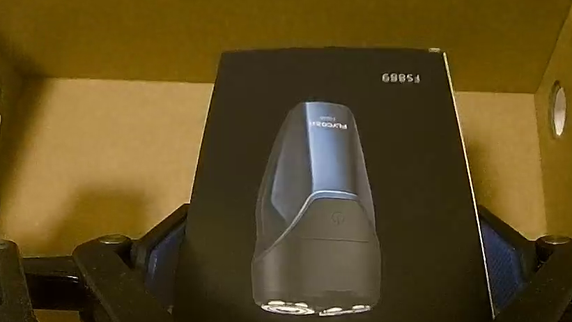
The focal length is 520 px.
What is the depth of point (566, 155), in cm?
20.8
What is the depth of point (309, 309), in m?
0.10
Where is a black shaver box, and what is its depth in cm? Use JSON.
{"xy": [333, 218], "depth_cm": 11.2}
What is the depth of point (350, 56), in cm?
14.9
